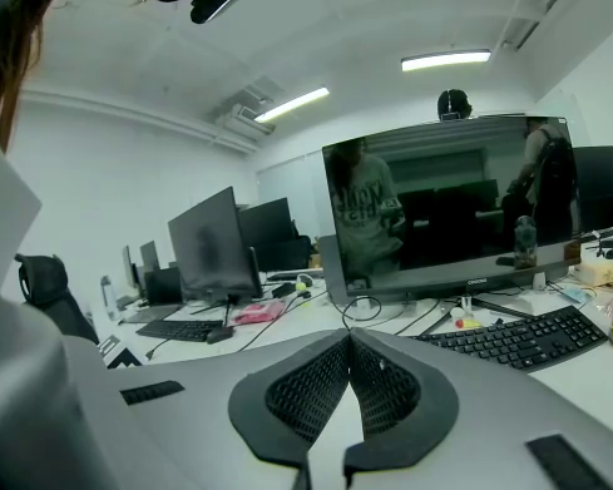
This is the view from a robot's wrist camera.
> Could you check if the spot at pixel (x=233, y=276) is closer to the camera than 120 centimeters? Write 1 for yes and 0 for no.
1
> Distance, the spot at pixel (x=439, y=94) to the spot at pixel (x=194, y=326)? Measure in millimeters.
3829 millimeters
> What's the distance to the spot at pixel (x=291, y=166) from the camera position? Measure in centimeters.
350.0 centimeters
